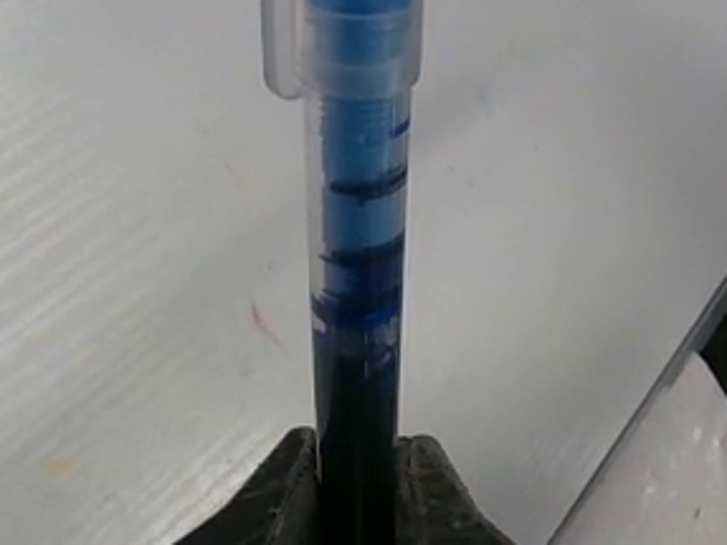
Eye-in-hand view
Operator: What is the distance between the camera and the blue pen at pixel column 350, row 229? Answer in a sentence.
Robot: The z-distance from the camera to the blue pen at pixel column 350, row 229 is 4.1 in.
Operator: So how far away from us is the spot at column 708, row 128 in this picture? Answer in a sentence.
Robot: The spot at column 708, row 128 is at a depth of 19.0 in.
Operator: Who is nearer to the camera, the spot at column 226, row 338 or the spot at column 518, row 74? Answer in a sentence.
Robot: Of the spot at column 518, row 74 and the spot at column 226, row 338, the one nearer the lens is the spot at column 226, row 338.
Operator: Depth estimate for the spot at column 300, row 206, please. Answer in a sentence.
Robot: From the viewpoint of this photo, the spot at column 300, row 206 is 12.5 in away.
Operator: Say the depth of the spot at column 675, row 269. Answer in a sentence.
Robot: In camera coordinates, the spot at column 675, row 269 has a depth of 17.4 in.
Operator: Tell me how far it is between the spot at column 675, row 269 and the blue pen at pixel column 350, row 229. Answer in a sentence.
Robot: Measured point to point, the spot at column 675, row 269 and the blue pen at pixel column 350, row 229 are 14.4 in apart.
